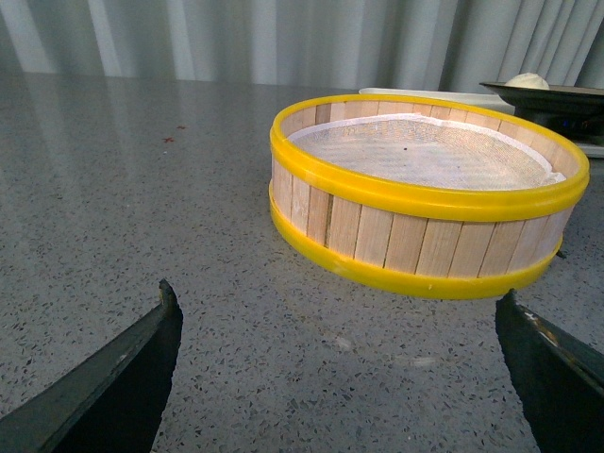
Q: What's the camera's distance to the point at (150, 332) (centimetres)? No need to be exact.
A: I'd say 8 centimetres.
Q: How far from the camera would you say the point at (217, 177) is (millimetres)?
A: It's about 343 millimetres away.
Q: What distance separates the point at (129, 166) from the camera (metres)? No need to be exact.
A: Its depth is about 0.36 metres.
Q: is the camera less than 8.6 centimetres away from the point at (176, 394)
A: no
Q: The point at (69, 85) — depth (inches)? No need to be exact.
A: Somewhere near 26 inches.
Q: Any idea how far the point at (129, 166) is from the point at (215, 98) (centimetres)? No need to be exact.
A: Approximately 31 centimetres.
